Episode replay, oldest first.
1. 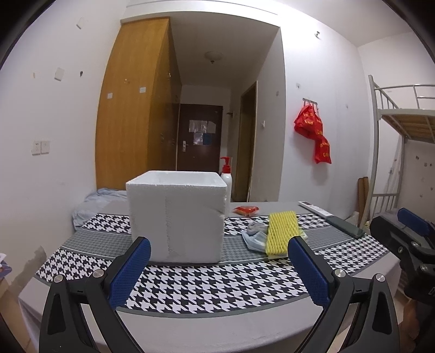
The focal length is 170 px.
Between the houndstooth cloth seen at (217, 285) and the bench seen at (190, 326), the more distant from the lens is the houndstooth cloth.
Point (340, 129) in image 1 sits 151 centimeters from the camera.
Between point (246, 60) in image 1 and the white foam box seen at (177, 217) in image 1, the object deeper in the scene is point (246, 60) in image 1.
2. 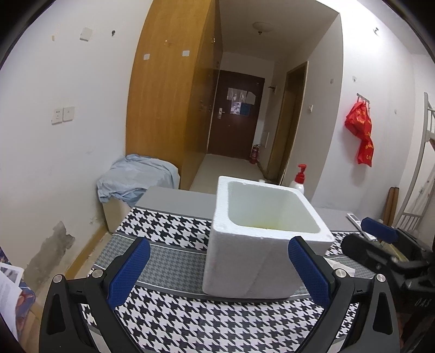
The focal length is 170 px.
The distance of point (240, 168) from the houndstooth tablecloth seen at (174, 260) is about 313 centimeters.
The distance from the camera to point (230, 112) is 353 centimeters.
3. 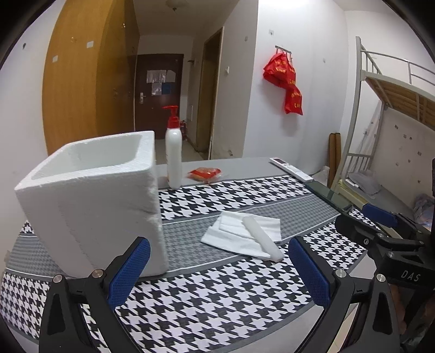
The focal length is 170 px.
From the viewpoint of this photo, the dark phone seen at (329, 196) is 42 centimeters away.
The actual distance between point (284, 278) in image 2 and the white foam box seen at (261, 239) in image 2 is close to 11 centimeters.
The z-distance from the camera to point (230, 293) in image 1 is 24 centimeters.
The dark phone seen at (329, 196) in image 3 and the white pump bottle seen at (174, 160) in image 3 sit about 44 centimeters from each other.
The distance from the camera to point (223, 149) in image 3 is 188 centimeters.
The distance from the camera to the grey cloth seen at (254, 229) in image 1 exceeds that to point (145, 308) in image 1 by 22 centimeters.
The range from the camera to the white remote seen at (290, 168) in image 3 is 56 centimeters.
